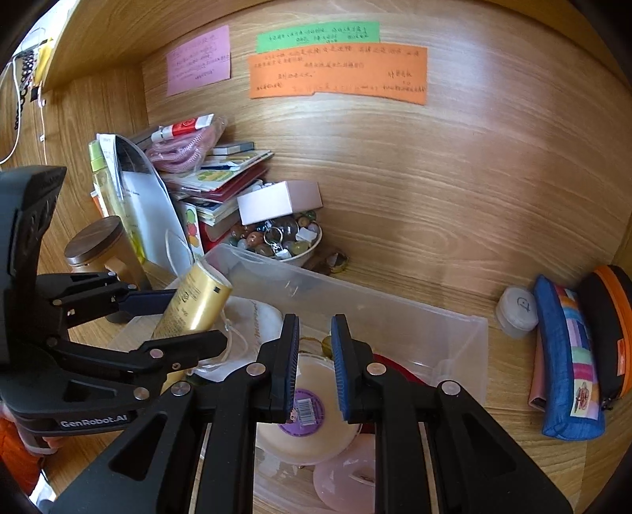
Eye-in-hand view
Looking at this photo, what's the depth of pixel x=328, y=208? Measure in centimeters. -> about 30.2 cm
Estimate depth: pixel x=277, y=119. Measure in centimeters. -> about 26.0 cm
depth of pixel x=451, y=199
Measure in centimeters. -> about 22.6 cm
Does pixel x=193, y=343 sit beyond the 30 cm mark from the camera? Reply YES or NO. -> NO
